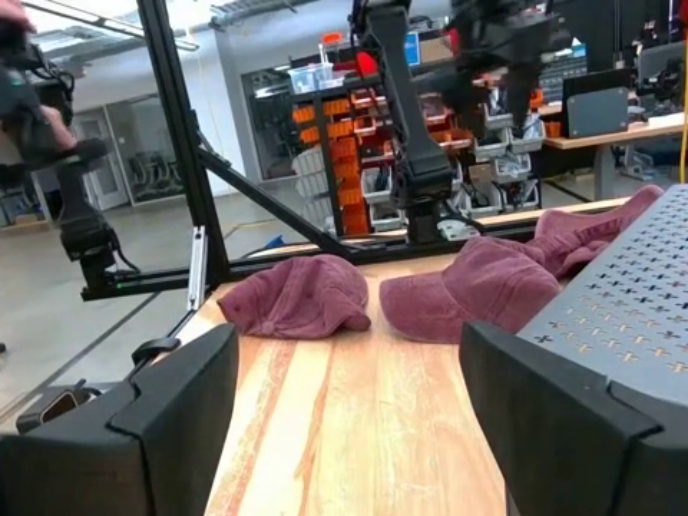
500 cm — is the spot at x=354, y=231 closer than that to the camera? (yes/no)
yes
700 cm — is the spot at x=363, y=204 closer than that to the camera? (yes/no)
yes
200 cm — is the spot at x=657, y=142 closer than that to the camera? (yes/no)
no
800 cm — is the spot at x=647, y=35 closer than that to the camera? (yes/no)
yes
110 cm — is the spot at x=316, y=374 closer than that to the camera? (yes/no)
yes
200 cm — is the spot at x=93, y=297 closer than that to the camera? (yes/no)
yes
